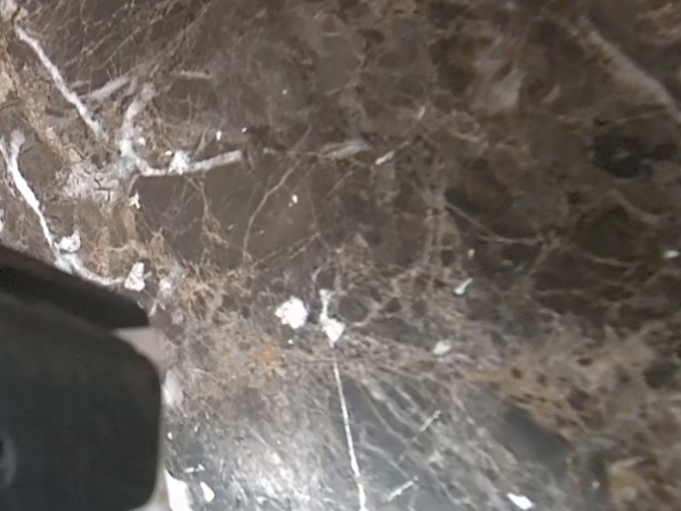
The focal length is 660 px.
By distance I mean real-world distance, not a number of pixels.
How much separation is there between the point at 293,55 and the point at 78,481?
16.0 centimetres

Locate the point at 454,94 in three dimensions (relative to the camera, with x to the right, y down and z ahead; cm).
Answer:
(2.3, -3.5, 17.9)

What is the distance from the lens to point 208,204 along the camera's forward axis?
209 mm

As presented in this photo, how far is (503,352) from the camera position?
6.52 inches

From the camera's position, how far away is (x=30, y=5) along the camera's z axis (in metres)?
0.270

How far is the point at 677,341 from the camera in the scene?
0.153 m

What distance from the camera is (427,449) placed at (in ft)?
0.555

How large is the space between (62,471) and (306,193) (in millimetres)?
140

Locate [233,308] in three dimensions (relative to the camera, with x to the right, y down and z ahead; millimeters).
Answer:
(-32, 15, 199)

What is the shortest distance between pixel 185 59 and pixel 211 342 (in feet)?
0.290

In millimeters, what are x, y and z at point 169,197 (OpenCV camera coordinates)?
(-56, -19, 217)

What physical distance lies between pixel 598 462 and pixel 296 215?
88 mm

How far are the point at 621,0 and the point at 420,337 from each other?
0.075 meters

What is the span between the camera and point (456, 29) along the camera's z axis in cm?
18.2

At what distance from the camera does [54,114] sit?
0.253 metres

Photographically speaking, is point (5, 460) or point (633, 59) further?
point (633, 59)

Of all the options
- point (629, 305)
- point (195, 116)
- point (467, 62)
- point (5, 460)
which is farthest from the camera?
point (195, 116)

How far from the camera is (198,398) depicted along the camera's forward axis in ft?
0.660

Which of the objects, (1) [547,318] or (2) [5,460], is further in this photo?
(1) [547,318]

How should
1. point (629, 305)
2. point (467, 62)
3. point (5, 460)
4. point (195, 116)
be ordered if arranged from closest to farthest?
point (5, 460), point (629, 305), point (467, 62), point (195, 116)

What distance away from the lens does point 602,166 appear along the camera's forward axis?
0.163 m

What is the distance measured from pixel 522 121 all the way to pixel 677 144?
1.11 inches
